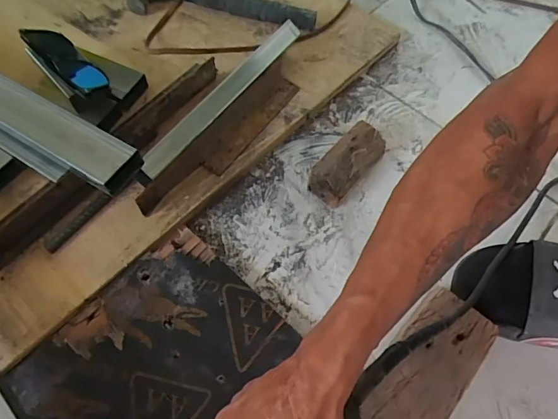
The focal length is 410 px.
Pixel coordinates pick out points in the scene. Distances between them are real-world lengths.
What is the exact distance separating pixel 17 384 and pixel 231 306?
0.703ft

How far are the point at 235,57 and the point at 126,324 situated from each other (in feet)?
1.28

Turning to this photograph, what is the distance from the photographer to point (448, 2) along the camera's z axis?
27.82 inches

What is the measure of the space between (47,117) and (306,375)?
15.19 inches

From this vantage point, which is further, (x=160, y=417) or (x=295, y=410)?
(x=160, y=417)

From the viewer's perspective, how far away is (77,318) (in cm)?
42.5

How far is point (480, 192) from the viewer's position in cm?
27.2

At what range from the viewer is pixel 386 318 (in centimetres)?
26.3

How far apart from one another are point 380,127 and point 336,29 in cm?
18.6

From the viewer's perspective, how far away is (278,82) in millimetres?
564

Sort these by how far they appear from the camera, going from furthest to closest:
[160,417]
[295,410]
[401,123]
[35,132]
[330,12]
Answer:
[330,12]
[401,123]
[35,132]
[160,417]
[295,410]

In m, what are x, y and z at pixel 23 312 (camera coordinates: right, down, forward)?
(-0.261, 0.105, 0.419)

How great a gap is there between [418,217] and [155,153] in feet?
0.96

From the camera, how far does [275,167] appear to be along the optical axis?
536 mm

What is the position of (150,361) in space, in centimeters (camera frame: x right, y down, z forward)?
(-12.7, 15.1, 40.6)

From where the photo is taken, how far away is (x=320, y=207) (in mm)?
509

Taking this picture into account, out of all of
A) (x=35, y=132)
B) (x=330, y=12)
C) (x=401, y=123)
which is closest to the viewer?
(x=35, y=132)

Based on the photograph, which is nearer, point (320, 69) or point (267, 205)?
point (267, 205)

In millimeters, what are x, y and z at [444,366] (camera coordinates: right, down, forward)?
(156, 148, 386)

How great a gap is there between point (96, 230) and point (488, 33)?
0.66 m

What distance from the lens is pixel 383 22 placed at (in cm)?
65.0

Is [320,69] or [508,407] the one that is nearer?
[508,407]

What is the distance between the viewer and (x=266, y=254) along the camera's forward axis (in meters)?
0.48
